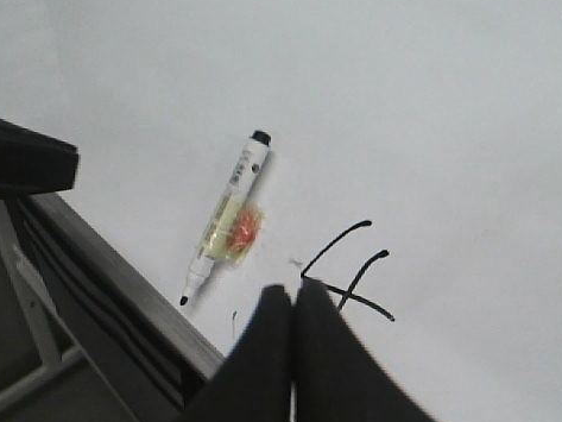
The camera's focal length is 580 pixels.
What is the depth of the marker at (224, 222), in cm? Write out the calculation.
Actual size ≈ 12.3 cm
Edge pixels: (193, 294), (264, 132)
Size in pixels = sqrt((264 - 193)^2 + (294 - 132)^2) = 177 px
Distance = focal length * actual size / size in pixels = 580 * 12.3 / 177 = 40.3 cm
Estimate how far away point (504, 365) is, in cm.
30.1
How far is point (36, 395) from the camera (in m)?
1.377
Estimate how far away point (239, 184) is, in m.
0.390
